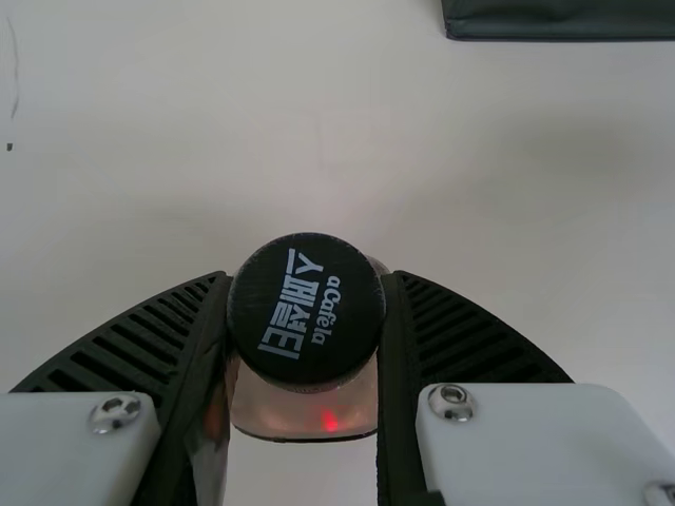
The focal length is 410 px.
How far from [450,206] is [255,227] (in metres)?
0.147

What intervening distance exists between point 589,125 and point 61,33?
1.479 feet

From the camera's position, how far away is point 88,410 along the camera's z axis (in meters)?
0.066

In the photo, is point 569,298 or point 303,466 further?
point 569,298

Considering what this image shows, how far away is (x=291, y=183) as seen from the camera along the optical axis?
0.308 meters

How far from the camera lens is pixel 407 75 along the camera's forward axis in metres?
0.352

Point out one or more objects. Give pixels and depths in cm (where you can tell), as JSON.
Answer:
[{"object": "black-capped coffee bottle", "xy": [305, 312], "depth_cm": 10.0}, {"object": "scanner glass", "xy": [301, 406]}]

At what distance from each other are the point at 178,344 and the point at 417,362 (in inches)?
2.07

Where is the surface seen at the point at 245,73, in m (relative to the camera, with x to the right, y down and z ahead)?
(-0.077, -0.144, 0.339)

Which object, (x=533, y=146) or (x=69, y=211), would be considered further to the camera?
(x=533, y=146)

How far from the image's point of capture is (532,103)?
353 mm

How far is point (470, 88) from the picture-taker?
0.353 metres

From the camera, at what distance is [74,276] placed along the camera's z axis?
27.2cm

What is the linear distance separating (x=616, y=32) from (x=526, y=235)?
0.235m

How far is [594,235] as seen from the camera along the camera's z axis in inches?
12.39

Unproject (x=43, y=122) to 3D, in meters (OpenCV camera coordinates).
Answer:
(-0.223, -0.094, 0.308)

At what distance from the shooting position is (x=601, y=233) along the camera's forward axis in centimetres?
31.5

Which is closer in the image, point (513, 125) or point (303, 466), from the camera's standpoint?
point (303, 466)
